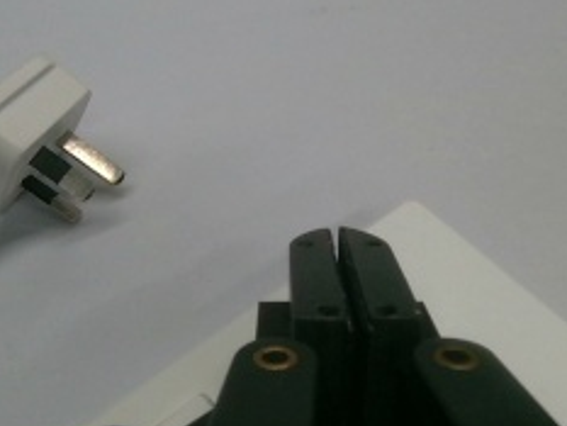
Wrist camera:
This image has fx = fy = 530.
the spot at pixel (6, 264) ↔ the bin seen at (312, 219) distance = not visible
